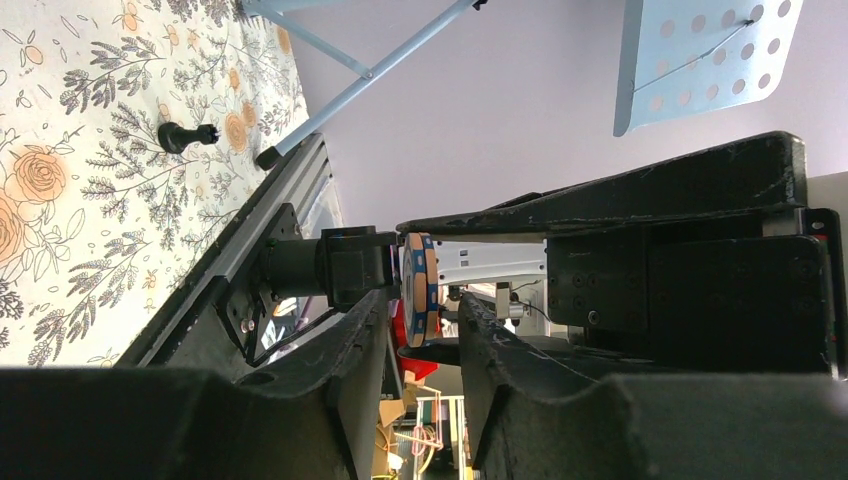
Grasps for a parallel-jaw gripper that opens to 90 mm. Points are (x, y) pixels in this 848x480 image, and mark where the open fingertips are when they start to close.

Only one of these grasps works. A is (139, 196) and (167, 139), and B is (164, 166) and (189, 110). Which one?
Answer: B

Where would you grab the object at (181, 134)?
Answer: [[168, 158], [186, 117]]

